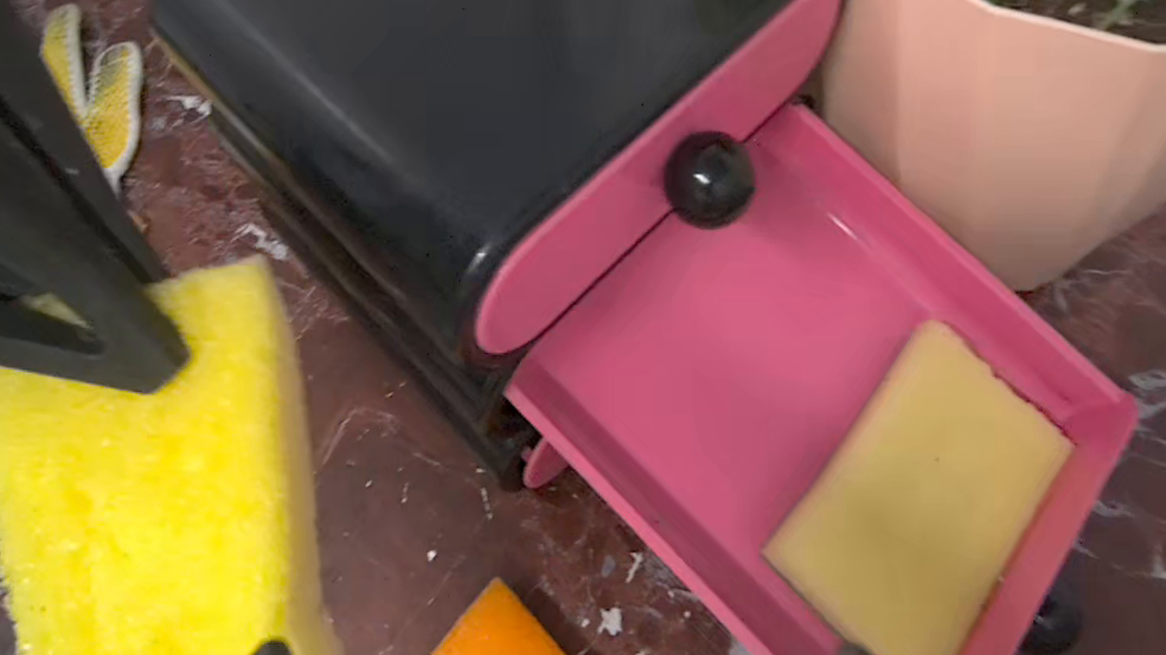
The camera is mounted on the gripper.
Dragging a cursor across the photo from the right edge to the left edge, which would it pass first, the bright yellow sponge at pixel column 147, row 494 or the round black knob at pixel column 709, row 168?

The round black knob.

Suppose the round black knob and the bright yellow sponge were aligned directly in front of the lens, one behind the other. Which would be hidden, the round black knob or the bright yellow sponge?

The round black knob.

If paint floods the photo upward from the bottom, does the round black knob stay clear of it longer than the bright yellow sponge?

Yes.

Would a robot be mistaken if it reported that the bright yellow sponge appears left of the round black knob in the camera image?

No.

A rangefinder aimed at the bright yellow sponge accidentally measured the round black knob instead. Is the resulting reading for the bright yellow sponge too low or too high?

Too high.

